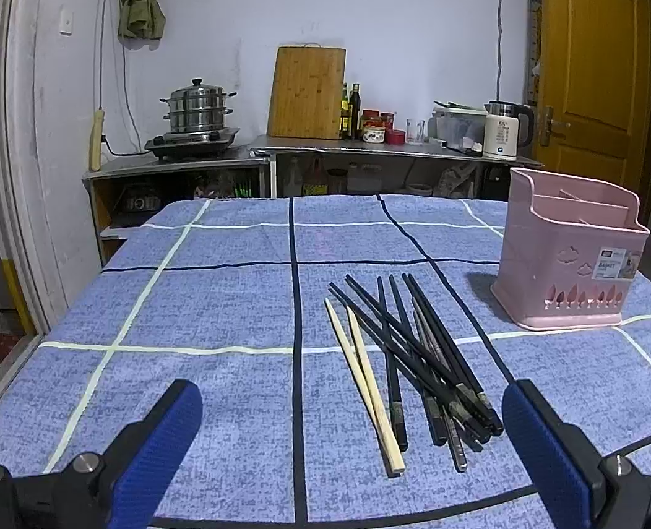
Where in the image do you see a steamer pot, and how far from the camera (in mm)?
(197,107), 1325 mm

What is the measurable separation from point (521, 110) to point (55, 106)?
1.734 metres

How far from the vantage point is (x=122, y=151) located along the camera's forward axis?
1.493 meters

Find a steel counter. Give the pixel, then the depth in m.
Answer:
[386, 150], 1.341 m

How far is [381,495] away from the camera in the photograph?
0.588ft

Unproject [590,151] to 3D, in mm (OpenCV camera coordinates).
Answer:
(1268, -563, 1462)

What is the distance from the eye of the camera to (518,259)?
339 mm

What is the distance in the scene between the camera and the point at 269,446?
210 mm

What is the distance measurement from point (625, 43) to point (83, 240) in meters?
2.632

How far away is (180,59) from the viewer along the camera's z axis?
151.2 cm

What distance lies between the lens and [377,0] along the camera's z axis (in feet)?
4.838

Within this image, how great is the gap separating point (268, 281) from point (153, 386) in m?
0.184

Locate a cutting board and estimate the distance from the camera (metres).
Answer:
[306,94], 1.590 metres

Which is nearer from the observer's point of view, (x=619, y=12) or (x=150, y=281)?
(x=150, y=281)

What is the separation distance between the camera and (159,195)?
1.431 meters

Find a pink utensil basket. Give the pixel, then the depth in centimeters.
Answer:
(572,255), 29.6 centimeters

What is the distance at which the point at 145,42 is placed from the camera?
1445 millimetres

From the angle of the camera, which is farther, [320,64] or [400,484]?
[320,64]

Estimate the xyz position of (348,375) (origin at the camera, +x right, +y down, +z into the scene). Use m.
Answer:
(0.016, 0.082, 0.274)

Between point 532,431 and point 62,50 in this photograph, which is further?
point 62,50

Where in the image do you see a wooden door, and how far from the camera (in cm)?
[590,67], 128.7 cm

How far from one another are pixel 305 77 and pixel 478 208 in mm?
1214

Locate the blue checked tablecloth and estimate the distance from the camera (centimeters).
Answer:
(206, 296), 37.2 centimeters
